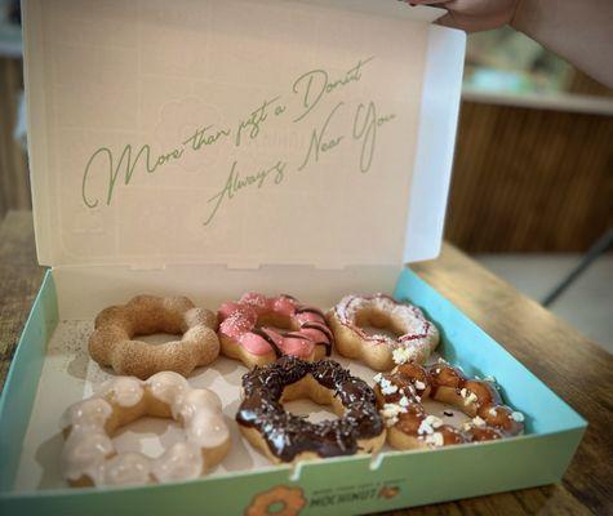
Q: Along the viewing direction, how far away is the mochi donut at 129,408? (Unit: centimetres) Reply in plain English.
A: From the lens, the mochi donut at 129,408 is about 46.7 cm away.
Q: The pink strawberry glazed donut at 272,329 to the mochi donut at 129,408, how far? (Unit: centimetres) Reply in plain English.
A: The distance from the pink strawberry glazed donut at 272,329 to the mochi donut at 129,408 is 15.4 cm.
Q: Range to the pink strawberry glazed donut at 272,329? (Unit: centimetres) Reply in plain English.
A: The camera sees the pink strawberry glazed donut at 272,329 at a depth of 59.4 cm.
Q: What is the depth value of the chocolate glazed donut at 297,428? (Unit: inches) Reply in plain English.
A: The distance from the camera to the chocolate glazed donut at 297,428 is 17.7 in.
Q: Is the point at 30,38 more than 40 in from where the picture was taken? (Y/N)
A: N
